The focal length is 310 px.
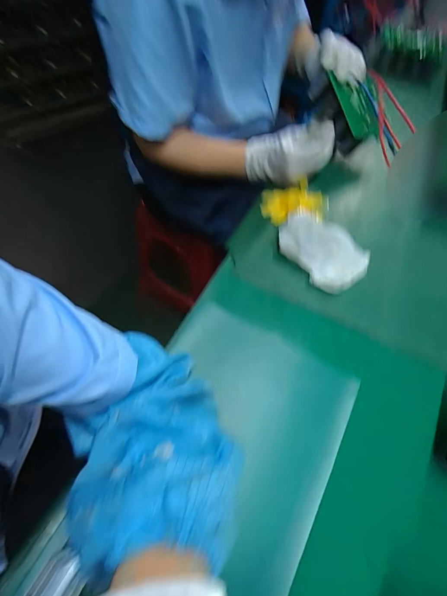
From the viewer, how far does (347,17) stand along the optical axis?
96.6 cm

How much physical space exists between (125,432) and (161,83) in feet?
1.567

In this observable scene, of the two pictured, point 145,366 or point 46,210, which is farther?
point 46,210

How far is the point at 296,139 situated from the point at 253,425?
1.392 feet

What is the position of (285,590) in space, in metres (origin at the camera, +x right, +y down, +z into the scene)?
(0.056, 0.267, 0.282)

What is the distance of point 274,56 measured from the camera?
625 millimetres

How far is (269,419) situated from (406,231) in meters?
0.393

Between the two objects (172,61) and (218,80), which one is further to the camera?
(218,80)

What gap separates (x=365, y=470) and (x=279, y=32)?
731 mm

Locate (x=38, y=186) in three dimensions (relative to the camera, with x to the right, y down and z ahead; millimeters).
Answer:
(-1032, -624, 1726)

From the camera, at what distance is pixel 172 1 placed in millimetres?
378

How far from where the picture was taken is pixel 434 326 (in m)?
0.424

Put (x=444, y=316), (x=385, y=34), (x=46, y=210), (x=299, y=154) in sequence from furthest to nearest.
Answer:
(x=46, y=210) → (x=385, y=34) → (x=299, y=154) → (x=444, y=316)

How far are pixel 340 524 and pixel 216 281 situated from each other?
321mm

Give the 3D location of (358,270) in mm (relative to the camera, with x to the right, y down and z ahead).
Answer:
(201, -41, 459)

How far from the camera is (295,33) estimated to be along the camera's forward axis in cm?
66.6

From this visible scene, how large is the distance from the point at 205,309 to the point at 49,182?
174.6cm

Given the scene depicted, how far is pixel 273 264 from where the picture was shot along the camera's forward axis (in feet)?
1.516

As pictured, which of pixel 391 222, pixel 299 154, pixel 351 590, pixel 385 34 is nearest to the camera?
pixel 351 590

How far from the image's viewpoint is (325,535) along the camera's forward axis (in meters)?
0.340

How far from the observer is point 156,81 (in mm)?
457

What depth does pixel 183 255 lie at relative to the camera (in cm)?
92.2

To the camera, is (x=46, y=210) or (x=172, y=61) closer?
(x=172, y=61)
